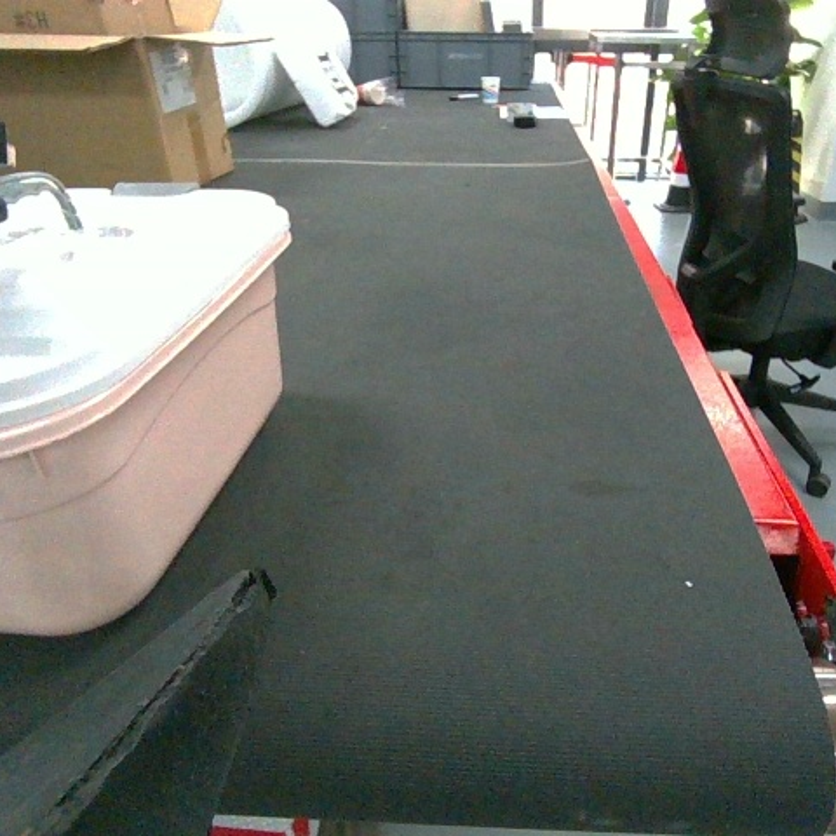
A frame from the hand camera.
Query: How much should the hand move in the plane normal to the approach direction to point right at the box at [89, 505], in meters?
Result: 0.191 meters to the left / 0.117 meters down
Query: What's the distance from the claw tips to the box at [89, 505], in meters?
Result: approx. 0.287 meters
